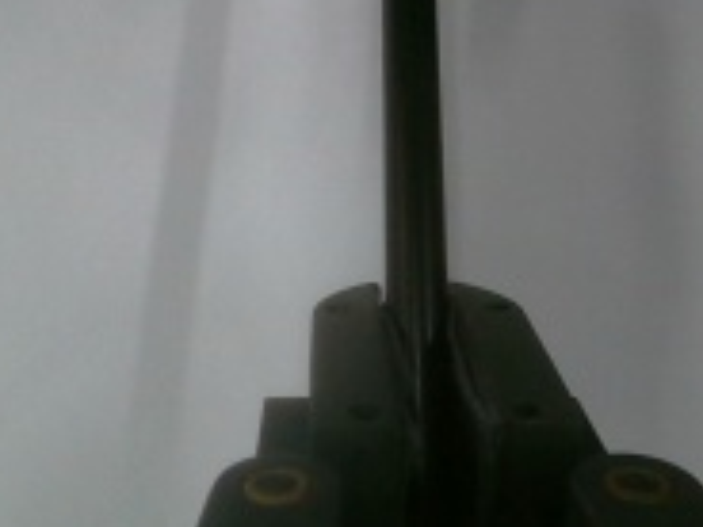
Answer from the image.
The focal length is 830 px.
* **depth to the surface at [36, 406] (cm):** 14.2
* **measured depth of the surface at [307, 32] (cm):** 17.1
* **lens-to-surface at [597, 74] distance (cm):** 17.5
